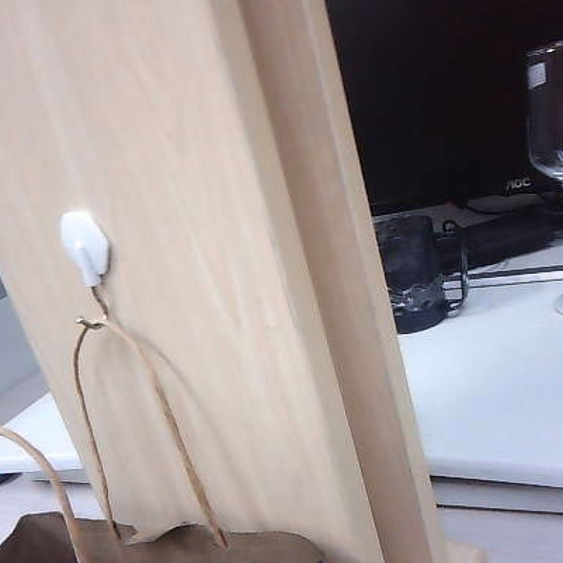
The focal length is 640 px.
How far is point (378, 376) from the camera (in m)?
0.31
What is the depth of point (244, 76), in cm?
21.8
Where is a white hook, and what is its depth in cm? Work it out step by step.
Position in the image: (86, 244)
Opposite edges: (68, 213), (103, 273)
Size in the image = sqrt((103 - 68)^2 + (273 - 213)^2) = 69 px
Physical size ≈ 3.1 cm
Depth = focal length * physical size / size in the image = 640 * 3.1 / 69 = 28.8 cm
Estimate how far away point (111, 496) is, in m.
0.39
